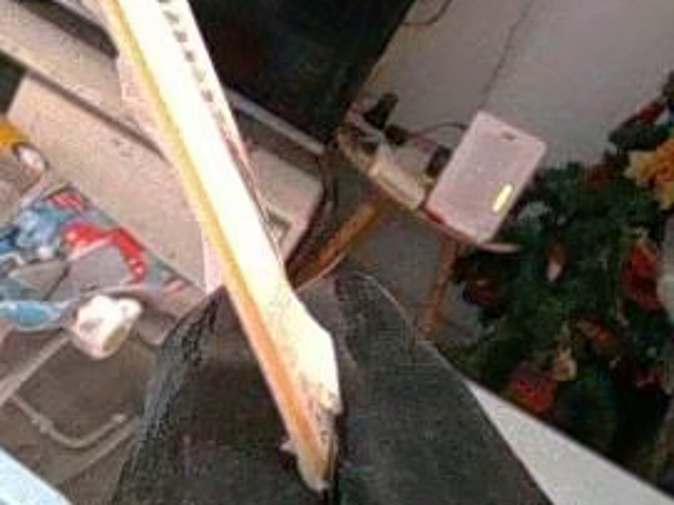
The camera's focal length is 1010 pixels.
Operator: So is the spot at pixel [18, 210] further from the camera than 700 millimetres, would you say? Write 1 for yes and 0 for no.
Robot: 1
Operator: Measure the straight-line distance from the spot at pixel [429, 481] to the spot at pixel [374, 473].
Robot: roughly 4 millimetres
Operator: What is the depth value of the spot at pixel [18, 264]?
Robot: roughly 1312 millimetres
